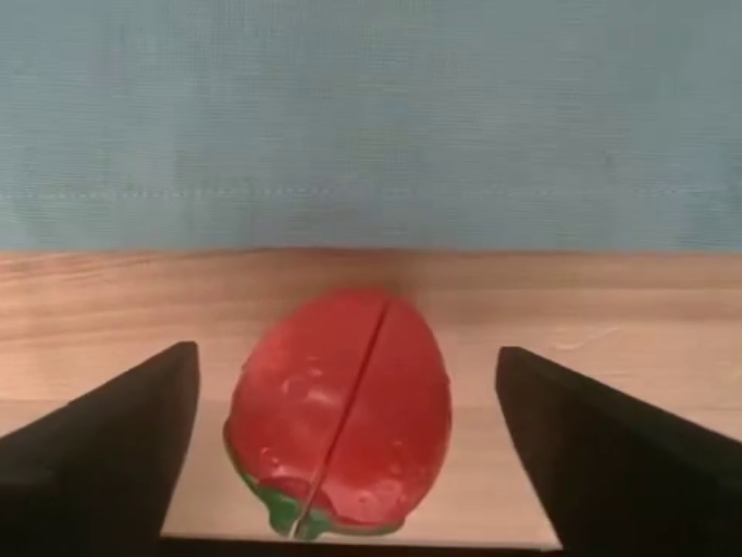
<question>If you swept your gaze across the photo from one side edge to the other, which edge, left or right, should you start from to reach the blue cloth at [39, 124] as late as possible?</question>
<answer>right</answer>
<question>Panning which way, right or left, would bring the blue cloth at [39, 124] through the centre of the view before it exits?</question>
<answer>left</answer>
